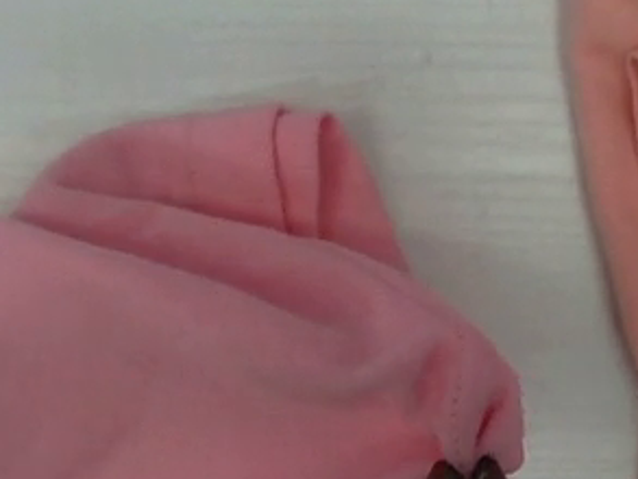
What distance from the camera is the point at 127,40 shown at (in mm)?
185

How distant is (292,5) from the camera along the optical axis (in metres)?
0.182

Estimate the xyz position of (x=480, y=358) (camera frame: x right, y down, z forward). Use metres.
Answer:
(0.032, 0.023, 0.166)

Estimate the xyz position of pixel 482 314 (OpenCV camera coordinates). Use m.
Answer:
(0.036, 0.016, 0.185)

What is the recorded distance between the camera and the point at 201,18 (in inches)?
7.22

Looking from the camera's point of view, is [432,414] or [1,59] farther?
[1,59]

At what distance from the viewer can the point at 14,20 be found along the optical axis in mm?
186

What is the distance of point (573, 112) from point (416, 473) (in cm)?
8.2

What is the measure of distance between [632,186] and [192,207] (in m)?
0.090

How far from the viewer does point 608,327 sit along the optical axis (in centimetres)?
18.3

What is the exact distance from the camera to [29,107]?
0.614 feet

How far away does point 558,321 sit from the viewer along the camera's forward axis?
184 mm

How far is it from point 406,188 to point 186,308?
0.051 meters

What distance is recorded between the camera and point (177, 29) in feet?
0.603

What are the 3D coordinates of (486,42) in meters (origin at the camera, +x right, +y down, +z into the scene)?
(0.035, -0.040, 0.180)

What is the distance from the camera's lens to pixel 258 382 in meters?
0.168

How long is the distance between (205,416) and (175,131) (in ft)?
0.185

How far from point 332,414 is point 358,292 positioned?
2.4cm

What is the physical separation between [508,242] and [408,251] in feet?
0.071
